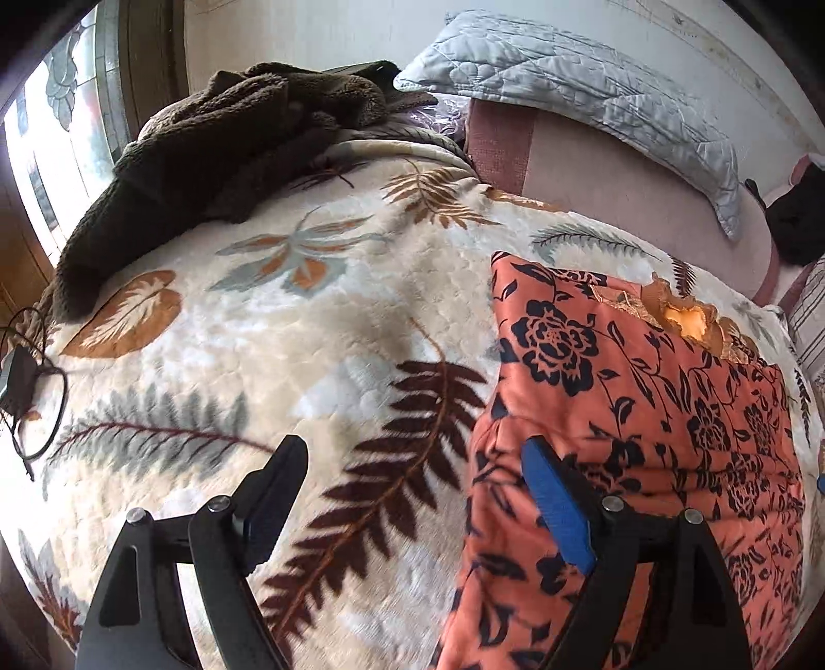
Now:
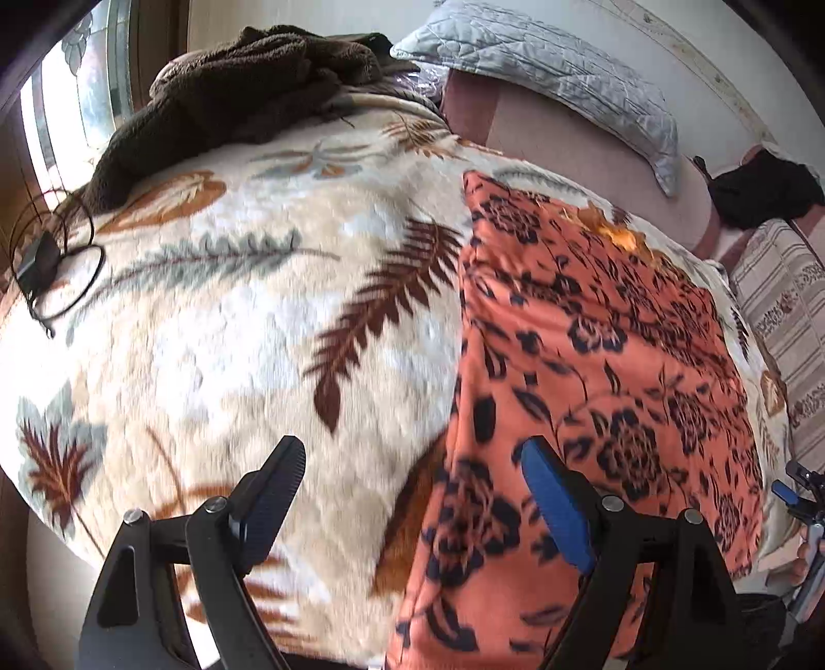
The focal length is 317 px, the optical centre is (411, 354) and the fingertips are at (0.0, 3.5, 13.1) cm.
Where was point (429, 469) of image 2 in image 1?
out of view
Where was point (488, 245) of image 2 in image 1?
[517, 418]
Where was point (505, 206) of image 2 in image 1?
[548, 323]
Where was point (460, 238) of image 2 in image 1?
[480, 386]
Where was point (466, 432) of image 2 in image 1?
out of view
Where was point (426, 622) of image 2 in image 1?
out of view
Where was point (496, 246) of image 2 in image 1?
[529, 416]
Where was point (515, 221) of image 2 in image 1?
[562, 351]
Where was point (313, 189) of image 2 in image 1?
[271, 320]
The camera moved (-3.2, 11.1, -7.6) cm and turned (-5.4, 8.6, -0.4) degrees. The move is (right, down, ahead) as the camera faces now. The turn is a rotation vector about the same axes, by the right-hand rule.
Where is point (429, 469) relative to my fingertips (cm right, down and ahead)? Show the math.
Same point in image 1: out of view, so can't triangulate
Estimated depth ≈ 16.0 cm
Right of the camera ≈ 1.0 cm
Down from the camera ≈ 6.1 cm
From the fingertips = (right, down, depth) − fingertips = (1.0, 6.1, 16.0) − (0.0, 3.5, 13.1) = (1.0, 2.6, 2.9) cm
Between the fingers? no
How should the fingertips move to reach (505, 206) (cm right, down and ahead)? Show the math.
Same point in image 1: (548, 323)
Lens distortion: too large to triangulate
Estimated depth ≈ 28.9 cm
Right of the camera ≈ 9.6 cm
Down from the camera ≈ -15.1 cm
From the fingertips = (right, down, depth) − fingertips = (9.6, -15.1, 28.9) − (0.0, 3.5, 13.1) = (9.6, -18.6, 15.8) cm
Between the fingers? no
